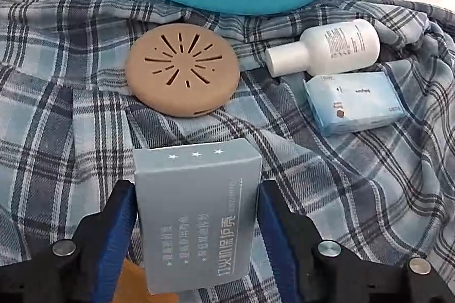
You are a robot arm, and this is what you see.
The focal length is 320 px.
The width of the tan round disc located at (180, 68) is 7.7 centimetres.
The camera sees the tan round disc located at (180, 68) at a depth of 21.6 centimetres.
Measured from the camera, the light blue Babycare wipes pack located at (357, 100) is 20.8 centimetres away.
